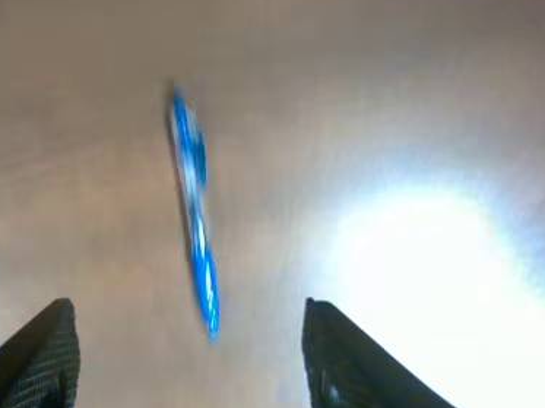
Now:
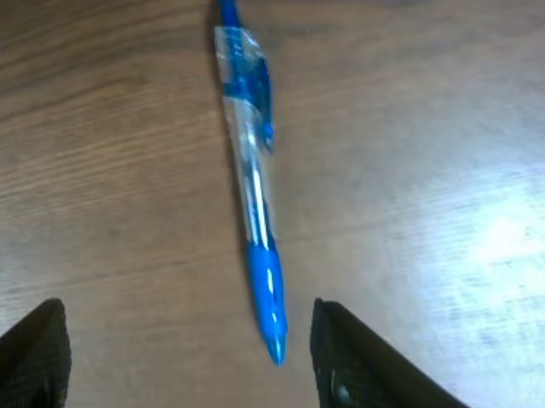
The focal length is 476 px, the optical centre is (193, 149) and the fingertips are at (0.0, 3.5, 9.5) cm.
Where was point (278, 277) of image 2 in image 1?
[213, 275]
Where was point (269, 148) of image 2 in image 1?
[205, 191]
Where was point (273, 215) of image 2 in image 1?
[209, 235]
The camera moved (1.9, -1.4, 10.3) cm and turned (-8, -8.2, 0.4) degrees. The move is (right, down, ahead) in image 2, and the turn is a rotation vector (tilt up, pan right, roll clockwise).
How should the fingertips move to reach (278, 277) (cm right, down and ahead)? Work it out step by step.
Same point in image 1: (213, 275)
Lens distortion: small
Without the rotation = (213, 275) rotated by (8, 8.2, -0.4) degrees = (281, 207)
Disparity in y = 207 - 277 = -70 px
Pixels from centre = 207 - 149 = 58 px
Depth = (focal length * move down - pixels from centre * move ahead) / disparity = (476 * (-1.4) - 58 * 10.3) / (-70) = (-666.4 - 597.4) / (-70) = -1263.8 / (-70) = 18.1 cm
Right of the camera = (x - centre x) * depth / focal length = (278 - 193) * 18.1 / 476 = 3.2 cm
Down from the camera = (y - centre y) * depth / focal length = (277 - 149) * 18.1 / 476 = 4.9 cm
From the fingertips = (right, down, depth) - fingertips = (3.2, 4.9, 18.1) - (0.0, 3.5, 9.5) = (3.2, 1.4, 8.6) cm
Between the fingers? no
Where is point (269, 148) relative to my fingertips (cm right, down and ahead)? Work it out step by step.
Same point in image 1: (205, 191)
Lens distortion: small
Without the rotation = (205, 191) rotated by (8, 8.2, -0.4) degrees = (274, 124)
Disparity in y = 124 - 148 = -24 px
Pixels from centre = 124 - 149 = -25 px
Depth = (focal length * move down - pixels from centre * move ahead) / disparity = (476 * (-1.4) - (-25) * 10.3) / (-24) = (-666.4 - (-257.5)) / (-24) = -408.9 / (-24) = 17.0 cm
Right of the camera = (x - centre x) * depth / focal length = (269 - 193) * 17.0 / 476 = 2.7 cm
Down from the camera = (y - centre y) * depth / focal length = (148 - 149) * 17.0 / 476 = 0.0 cm
From the fingertips = (right, down, depth) - fingertips = (2.7, 0.0, 17.0) - (0.0, 3.5, 9.5) = (2.7, -3.5, 7.5) cm
Between the fingers? no
